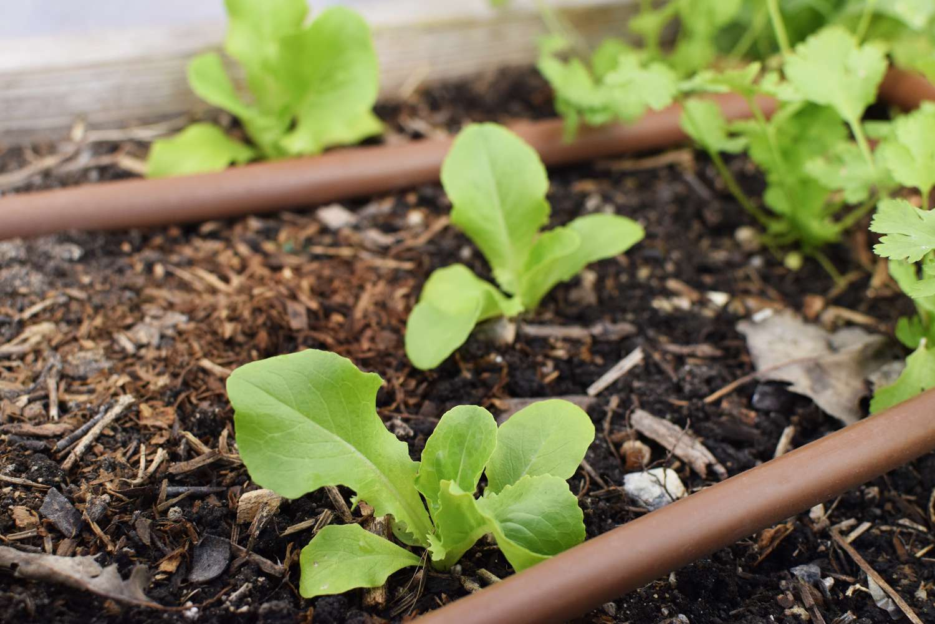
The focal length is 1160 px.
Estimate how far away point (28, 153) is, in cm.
43.5
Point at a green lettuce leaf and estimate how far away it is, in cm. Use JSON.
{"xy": [325, 434], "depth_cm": 30.2}
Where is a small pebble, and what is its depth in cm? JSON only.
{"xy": [654, 487], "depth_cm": 33.2}
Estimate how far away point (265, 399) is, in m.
0.29
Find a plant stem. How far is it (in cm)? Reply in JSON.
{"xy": [738, 189], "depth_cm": 43.4}
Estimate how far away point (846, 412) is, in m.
0.35
